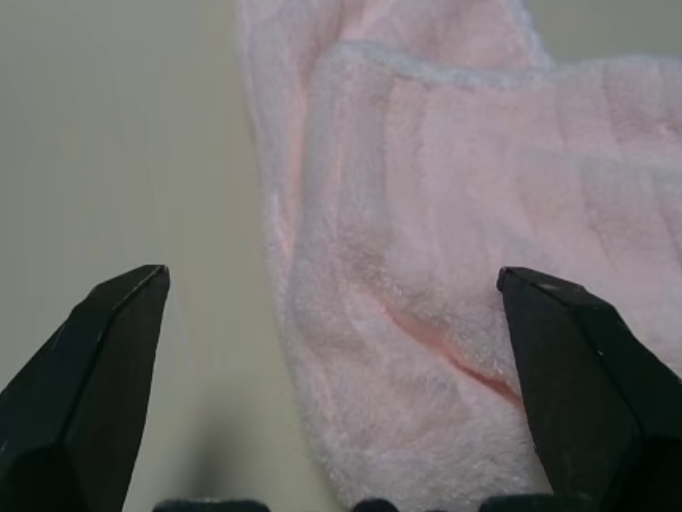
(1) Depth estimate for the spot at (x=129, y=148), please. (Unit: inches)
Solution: The estimated depth of the spot at (x=129, y=148) from the camera is 7.8 in.
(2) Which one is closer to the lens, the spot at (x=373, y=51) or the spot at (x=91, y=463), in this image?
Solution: In the comparison between the spot at (x=373, y=51) and the spot at (x=91, y=463), the closer to the camera is the spot at (x=91, y=463).
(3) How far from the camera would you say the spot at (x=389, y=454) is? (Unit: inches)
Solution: Along the camera's viewing axis, the spot at (x=389, y=454) is 5.2 in out.
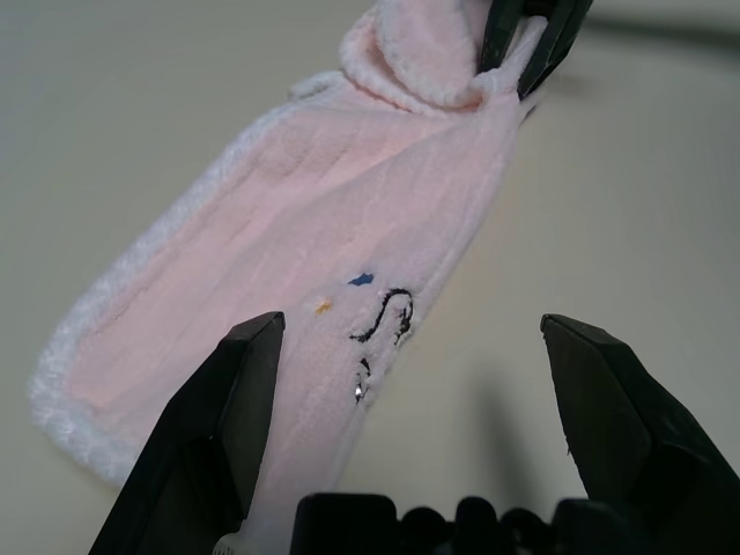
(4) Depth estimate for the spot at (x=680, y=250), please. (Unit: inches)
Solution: The estimated depth of the spot at (x=680, y=250) from the camera is 8.0 in.
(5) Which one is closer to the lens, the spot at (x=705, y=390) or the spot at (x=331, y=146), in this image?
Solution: In the comparison between the spot at (x=705, y=390) and the spot at (x=331, y=146), the closer to the camera is the spot at (x=705, y=390).
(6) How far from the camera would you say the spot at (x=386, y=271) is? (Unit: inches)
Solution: Along the camera's viewing axis, the spot at (x=386, y=271) is 6.5 in out.
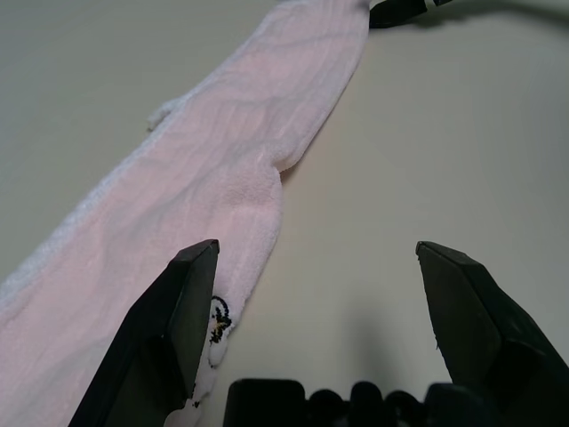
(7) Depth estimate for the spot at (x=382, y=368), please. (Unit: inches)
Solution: The estimated depth of the spot at (x=382, y=368) from the camera is 6.0 in.
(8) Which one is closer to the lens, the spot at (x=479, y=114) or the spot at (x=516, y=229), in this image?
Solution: In the comparison between the spot at (x=479, y=114) and the spot at (x=516, y=229), the closer to the camera is the spot at (x=516, y=229).
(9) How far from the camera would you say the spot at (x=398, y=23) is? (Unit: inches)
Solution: Along the camera's viewing axis, the spot at (x=398, y=23) is 15.7 in out.
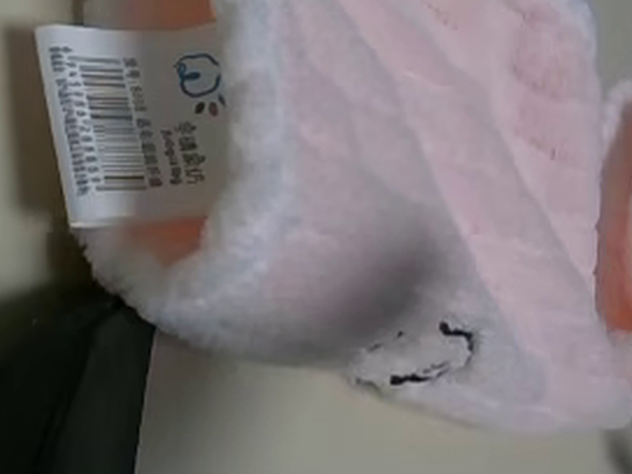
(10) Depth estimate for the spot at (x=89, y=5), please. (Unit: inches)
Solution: The estimated depth of the spot at (x=89, y=5) from the camera is 4.8 in.
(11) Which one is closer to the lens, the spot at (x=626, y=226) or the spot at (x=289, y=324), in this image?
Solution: In the comparison between the spot at (x=626, y=226) and the spot at (x=289, y=324), the closer to the camera is the spot at (x=289, y=324).
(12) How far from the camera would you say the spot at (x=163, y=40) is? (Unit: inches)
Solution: Along the camera's viewing axis, the spot at (x=163, y=40) is 4.6 in out.
